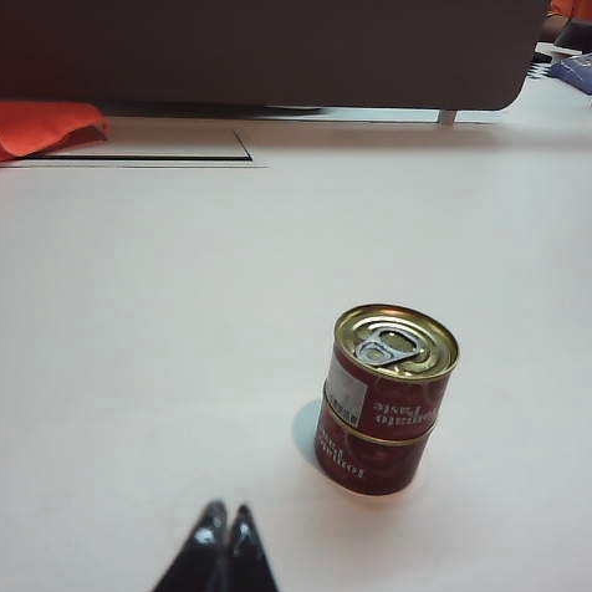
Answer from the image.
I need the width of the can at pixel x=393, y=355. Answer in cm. Around 4.9 centimeters.
